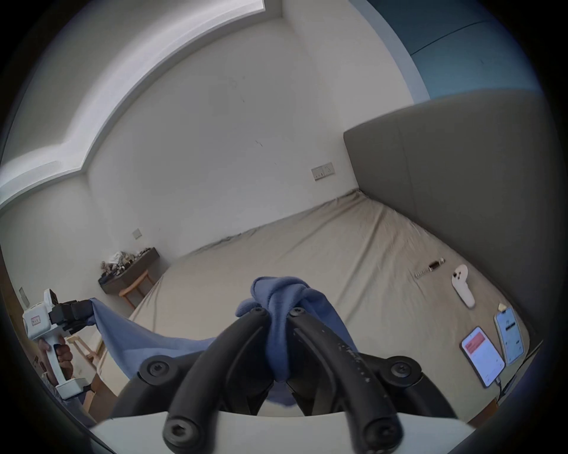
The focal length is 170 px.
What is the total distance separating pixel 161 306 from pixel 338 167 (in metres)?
1.686

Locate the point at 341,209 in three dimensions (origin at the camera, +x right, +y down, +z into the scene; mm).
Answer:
(404, -128, 1135)

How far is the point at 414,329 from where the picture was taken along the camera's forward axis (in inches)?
11.43

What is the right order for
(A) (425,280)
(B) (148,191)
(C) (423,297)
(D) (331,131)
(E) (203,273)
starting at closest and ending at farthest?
(C) (423,297) → (A) (425,280) → (E) (203,273) → (D) (331,131) → (B) (148,191)

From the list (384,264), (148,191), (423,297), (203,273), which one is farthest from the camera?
(148,191)

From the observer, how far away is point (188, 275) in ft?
3.732

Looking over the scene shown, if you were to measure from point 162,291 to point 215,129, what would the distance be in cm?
137.9

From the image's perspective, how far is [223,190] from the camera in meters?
1.370

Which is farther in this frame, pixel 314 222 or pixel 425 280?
pixel 314 222

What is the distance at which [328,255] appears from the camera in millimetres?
740

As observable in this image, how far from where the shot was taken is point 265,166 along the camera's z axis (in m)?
1.291

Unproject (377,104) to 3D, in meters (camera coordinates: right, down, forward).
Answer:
(0.498, -0.655, 0.646)

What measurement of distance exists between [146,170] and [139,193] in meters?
0.295

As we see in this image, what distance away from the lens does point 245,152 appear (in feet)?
4.095

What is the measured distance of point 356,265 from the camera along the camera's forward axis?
0.604 metres

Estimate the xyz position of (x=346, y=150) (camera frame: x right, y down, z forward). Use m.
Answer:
(0.508, -0.627, 1.217)

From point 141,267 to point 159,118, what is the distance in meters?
1.545

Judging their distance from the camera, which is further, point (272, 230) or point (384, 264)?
point (272, 230)

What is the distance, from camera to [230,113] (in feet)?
3.656

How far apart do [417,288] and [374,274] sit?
0.545 feet

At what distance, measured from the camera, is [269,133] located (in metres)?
1.185

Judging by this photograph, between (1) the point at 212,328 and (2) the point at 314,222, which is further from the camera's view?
(2) the point at 314,222

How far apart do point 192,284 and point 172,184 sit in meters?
0.987
